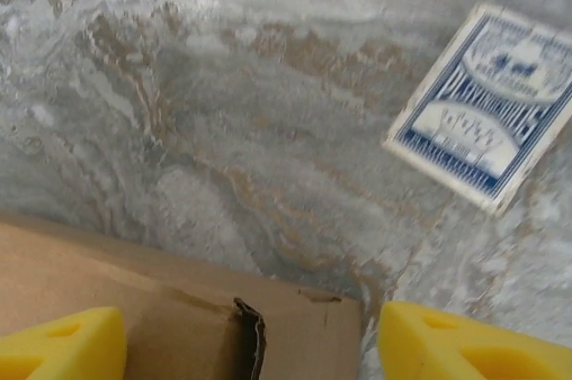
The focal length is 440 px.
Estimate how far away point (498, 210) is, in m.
0.202
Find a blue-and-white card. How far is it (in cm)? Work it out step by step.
Pixel: (509, 80)
Opposite edges: (441, 181), (546, 28)
Size in the image = √((546 − 441)² + (181 − 28)²) = 186 px
Actual size ≈ 9.0 cm
Depth = focal length × actual size ÷ size in the image = 440 × 9.0 ÷ 186 = 21.3 cm
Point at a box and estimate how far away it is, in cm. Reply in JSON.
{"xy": [231, 349], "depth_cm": 9.1}
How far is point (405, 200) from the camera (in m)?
0.236
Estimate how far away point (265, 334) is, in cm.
9.4
